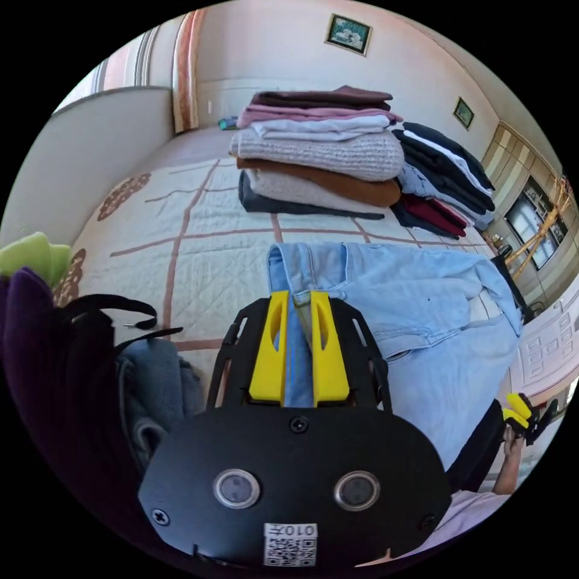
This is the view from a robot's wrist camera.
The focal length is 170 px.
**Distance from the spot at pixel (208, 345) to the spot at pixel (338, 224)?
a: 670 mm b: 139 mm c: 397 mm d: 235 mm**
c

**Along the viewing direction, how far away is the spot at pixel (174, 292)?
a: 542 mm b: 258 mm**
b

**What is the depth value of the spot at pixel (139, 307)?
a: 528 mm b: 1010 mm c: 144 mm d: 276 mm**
c

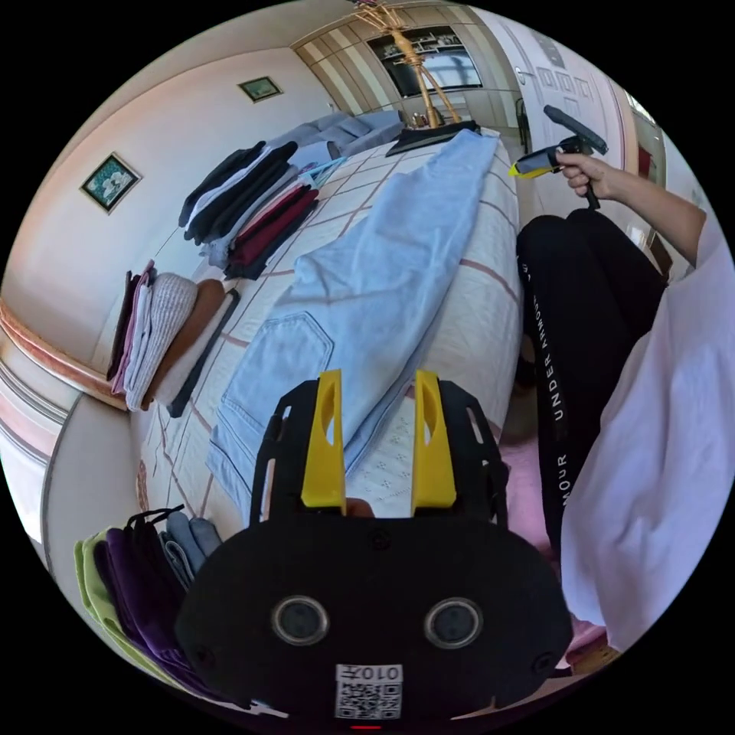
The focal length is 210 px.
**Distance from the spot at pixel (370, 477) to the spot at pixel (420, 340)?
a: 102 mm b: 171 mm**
b

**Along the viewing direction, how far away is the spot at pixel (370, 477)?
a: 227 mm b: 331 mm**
a

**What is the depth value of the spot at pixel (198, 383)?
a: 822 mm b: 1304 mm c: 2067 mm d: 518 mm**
d

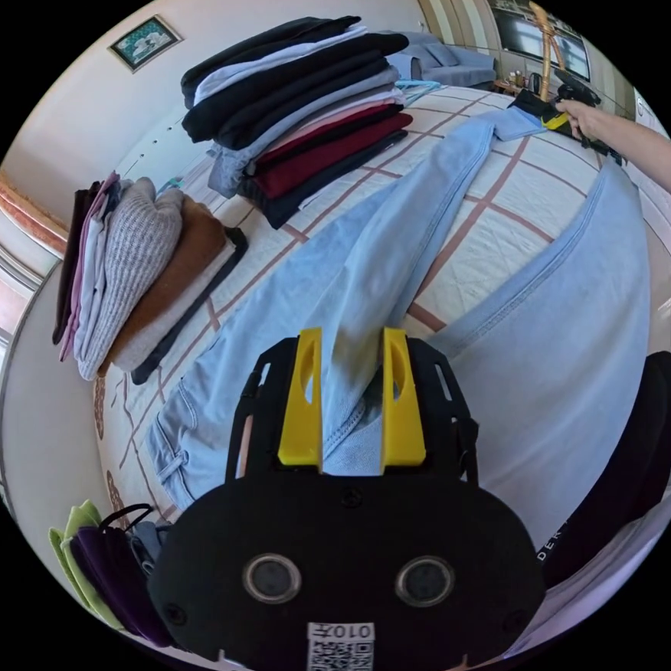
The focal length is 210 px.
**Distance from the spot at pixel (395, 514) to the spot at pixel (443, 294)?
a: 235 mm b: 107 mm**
a

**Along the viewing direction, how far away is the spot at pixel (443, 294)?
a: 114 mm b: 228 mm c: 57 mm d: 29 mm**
b

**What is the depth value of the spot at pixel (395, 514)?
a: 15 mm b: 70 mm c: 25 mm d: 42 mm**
d

